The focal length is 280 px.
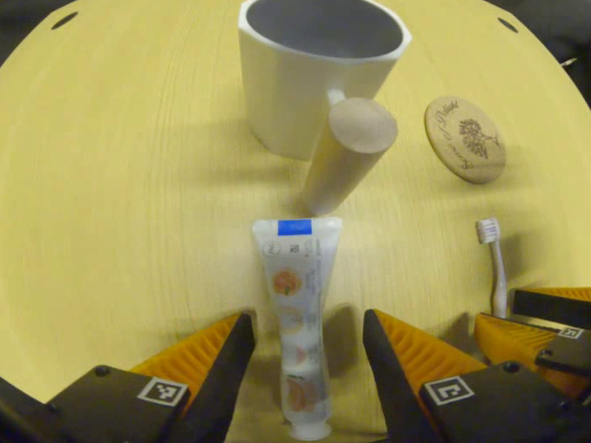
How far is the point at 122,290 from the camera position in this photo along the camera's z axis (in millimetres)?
159

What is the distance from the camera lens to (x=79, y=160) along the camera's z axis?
174 mm

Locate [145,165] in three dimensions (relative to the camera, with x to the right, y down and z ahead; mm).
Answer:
(-112, -45, 176)

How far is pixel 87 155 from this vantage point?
175 mm

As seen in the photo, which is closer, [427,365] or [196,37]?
[427,365]

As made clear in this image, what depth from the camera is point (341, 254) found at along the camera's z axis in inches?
6.86

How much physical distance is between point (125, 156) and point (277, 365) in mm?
204

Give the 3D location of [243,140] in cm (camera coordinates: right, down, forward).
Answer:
(-3.7, -6.5, 18.2)

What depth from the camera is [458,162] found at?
0.189m

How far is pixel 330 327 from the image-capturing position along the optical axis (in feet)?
0.547

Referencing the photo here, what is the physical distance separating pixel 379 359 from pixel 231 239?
4.65 inches

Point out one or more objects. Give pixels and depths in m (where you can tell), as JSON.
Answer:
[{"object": "cup", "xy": [309, 63]}, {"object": "table", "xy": [105, 175], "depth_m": 0.174}, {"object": "toothpaste", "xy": [298, 311]}, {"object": "round cork coaster", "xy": [465, 139], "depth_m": 0.193}, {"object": "toothbrush", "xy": [495, 264]}]

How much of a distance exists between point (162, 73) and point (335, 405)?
0.339m

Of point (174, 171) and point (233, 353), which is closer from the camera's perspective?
point (233, 353)

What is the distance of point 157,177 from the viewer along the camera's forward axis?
17.4 centimetres

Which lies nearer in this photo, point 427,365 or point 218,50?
point 427,365

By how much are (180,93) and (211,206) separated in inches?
4.50

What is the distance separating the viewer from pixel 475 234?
0.185 metres
